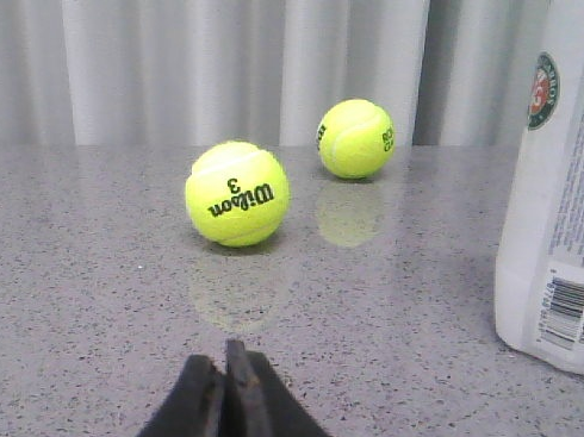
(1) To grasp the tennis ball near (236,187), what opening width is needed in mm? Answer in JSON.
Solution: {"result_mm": 66}
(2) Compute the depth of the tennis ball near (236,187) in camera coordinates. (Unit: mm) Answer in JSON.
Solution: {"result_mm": 358}
